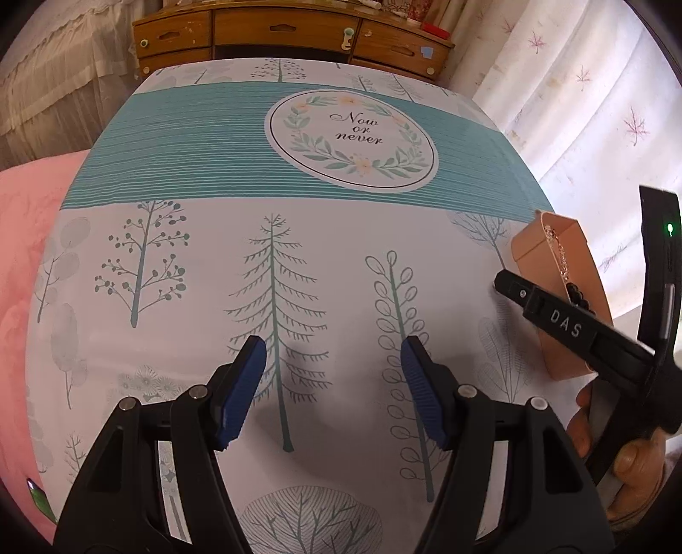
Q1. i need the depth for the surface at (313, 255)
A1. 7.4in

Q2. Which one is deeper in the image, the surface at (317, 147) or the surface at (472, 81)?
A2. The surface at (472, 81)

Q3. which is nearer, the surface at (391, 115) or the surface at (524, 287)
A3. The surface at (524, 287)

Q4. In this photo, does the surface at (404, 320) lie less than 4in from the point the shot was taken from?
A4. No

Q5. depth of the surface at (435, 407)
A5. 2.9in

